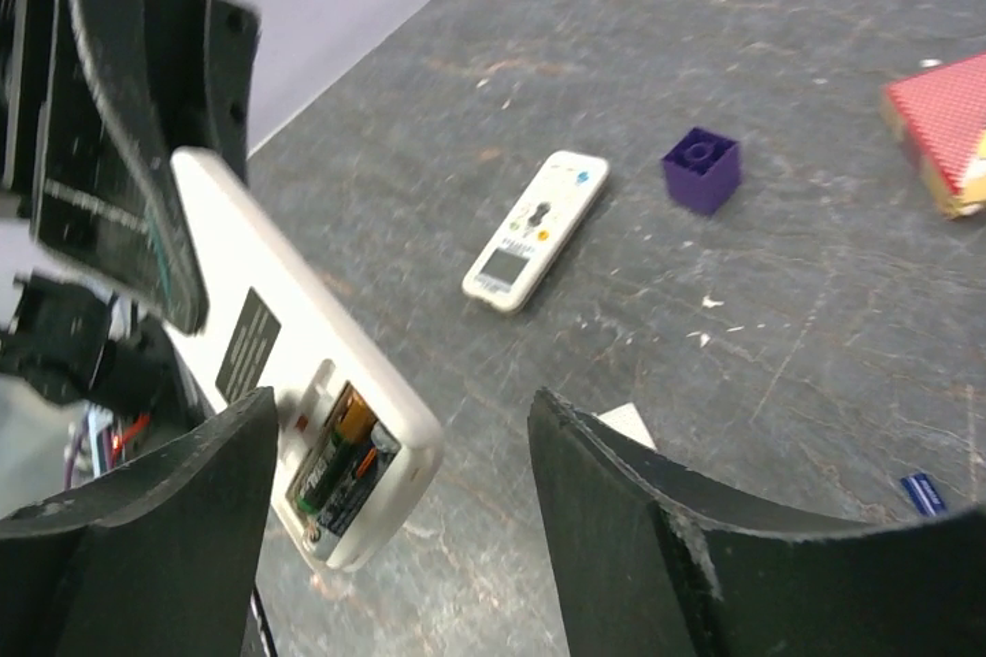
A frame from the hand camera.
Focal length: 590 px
The camera sees the remote control located at 534,232 at a depth of 41.4 centimetres.
For the fingertips to be even with the purple-blue battery, the arm must advance 3.1 centimetres.
The side of the gripper that the remote control located at 534,232 is on is the right.
Measured sideways from the fingers, the position of the purple-blue battery is 22.9 centimetres to the right.
